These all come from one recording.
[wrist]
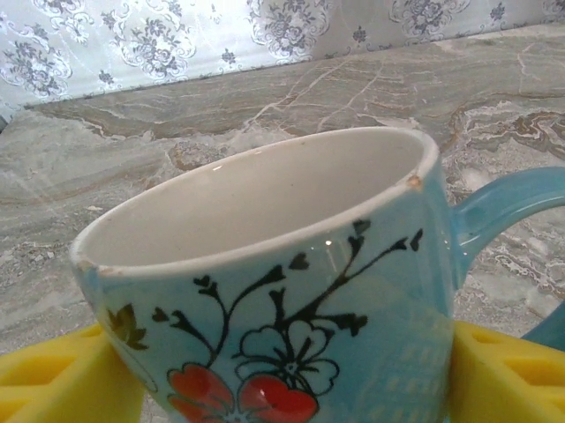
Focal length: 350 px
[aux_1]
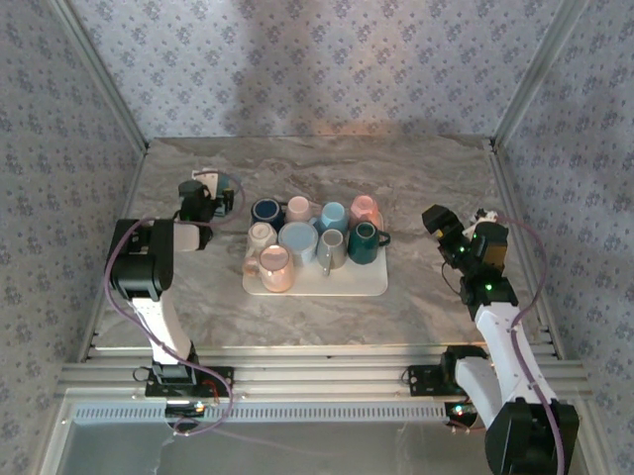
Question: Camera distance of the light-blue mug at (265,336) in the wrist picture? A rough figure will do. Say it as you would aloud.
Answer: fifty-nine millimetres

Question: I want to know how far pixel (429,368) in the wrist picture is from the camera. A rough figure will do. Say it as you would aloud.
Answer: seventy-three millimetres

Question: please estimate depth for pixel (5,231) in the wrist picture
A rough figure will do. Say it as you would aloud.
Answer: two hundred thirty-one millimetres

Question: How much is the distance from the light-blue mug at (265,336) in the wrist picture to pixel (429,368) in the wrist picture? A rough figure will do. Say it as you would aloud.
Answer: thirty-nine millimetres

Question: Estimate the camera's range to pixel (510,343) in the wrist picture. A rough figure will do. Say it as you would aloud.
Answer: seventy-five millimetres

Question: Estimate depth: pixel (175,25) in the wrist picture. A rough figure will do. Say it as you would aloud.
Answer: two hundred eighty-five millimetres

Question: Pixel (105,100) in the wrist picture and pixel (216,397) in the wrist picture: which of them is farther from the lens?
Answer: pixel (105,100) in the wrist picture

